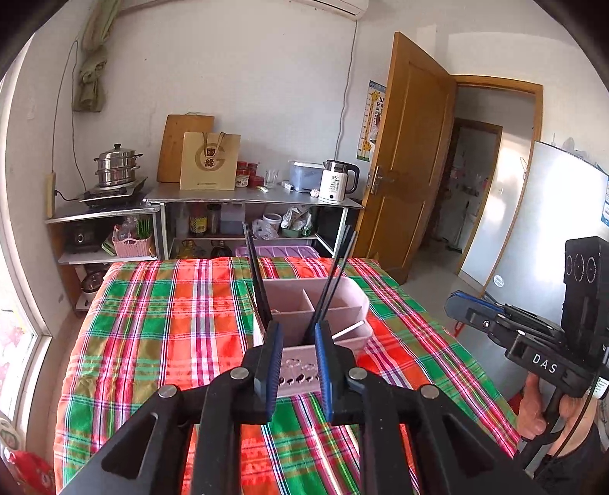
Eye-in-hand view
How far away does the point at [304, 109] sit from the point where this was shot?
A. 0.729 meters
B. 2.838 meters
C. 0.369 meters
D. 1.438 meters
D. 1.438 meters
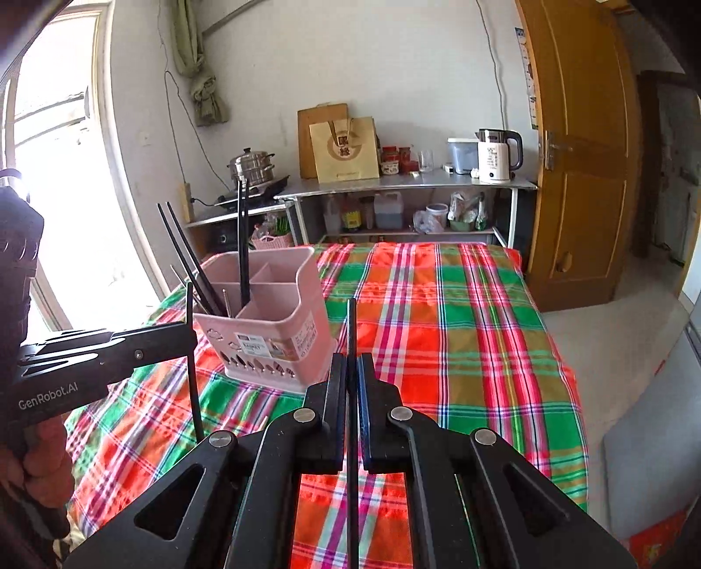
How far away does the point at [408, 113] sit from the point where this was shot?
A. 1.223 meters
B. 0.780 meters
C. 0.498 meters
A. 1.223 meters
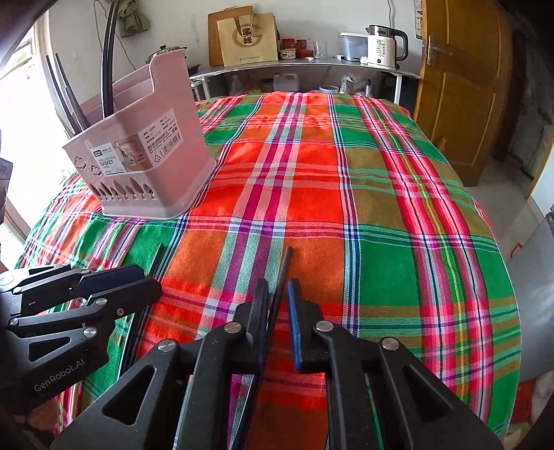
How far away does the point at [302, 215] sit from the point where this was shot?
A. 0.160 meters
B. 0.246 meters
A. 0.160 meters
